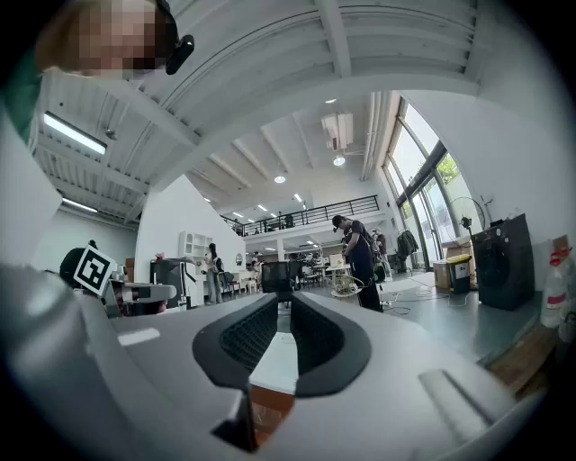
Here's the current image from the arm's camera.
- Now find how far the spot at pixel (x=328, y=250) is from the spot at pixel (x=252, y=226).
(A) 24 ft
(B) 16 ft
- (B)
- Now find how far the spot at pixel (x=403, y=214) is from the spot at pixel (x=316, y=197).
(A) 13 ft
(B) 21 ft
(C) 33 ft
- (A)
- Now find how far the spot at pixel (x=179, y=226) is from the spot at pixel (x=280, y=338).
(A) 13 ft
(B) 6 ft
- (A)
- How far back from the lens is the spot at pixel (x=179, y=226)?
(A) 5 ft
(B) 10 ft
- (B)
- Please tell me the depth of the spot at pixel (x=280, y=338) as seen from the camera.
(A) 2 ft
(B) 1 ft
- (A)
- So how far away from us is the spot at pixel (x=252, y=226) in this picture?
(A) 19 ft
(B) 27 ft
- (B)
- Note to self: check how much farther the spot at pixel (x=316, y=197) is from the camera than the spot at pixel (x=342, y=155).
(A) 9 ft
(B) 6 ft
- (B)
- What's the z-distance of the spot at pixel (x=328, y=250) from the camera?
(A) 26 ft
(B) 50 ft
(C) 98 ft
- (A)
